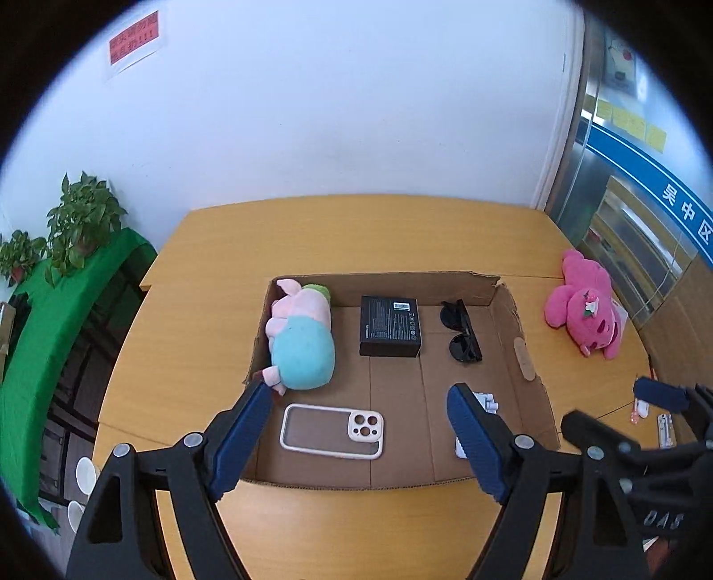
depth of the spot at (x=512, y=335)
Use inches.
About 17.4 in
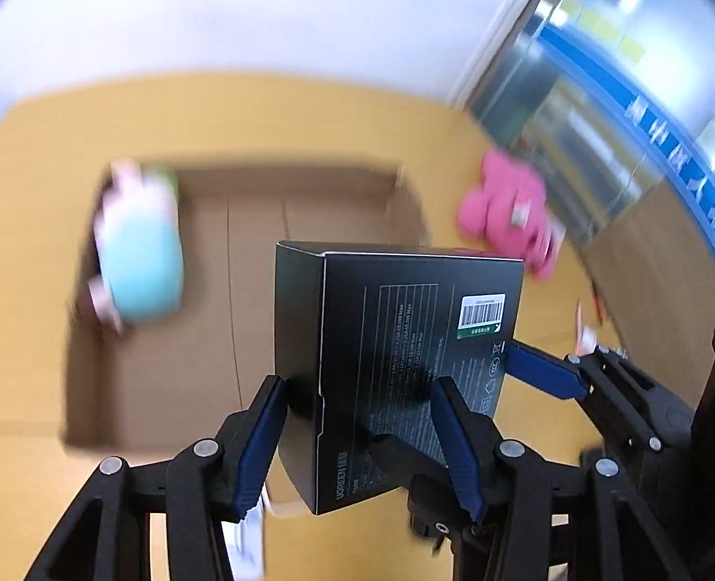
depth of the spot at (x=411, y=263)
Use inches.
About 4.3 in
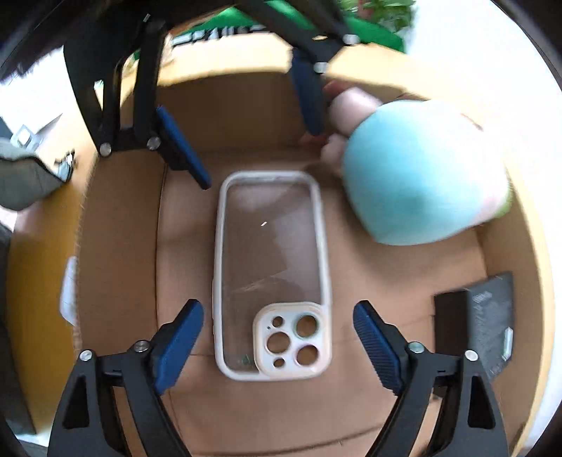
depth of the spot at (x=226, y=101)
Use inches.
About 5.6 in
